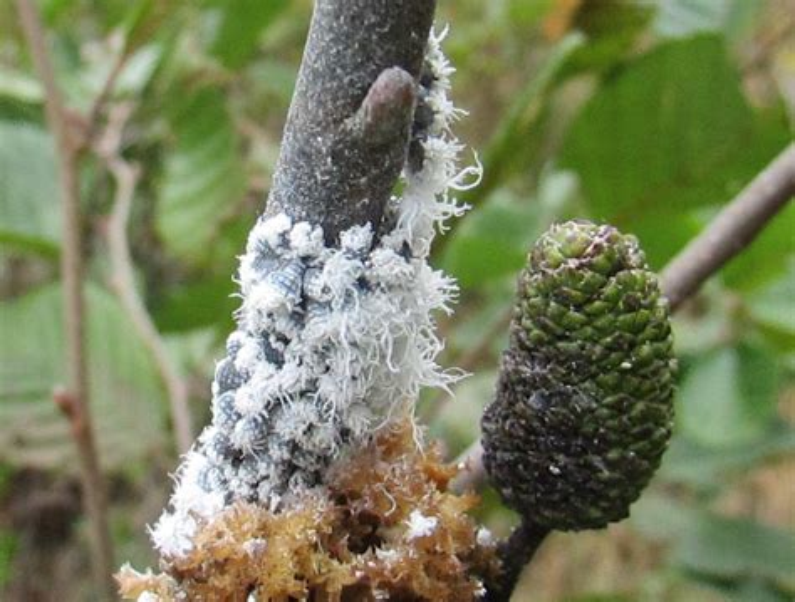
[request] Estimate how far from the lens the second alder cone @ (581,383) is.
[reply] Roughly 3.6 inches
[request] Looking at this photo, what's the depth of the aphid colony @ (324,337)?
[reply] Roughly 3.6 inches
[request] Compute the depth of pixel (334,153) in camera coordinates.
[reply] Roughly 3.4 inches
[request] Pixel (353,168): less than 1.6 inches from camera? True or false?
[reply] False
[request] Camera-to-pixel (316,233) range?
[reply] Roughly 3.5 inches
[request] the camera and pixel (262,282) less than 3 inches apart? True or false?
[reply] False
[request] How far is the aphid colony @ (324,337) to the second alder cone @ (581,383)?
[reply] Roughly 0.6 inches
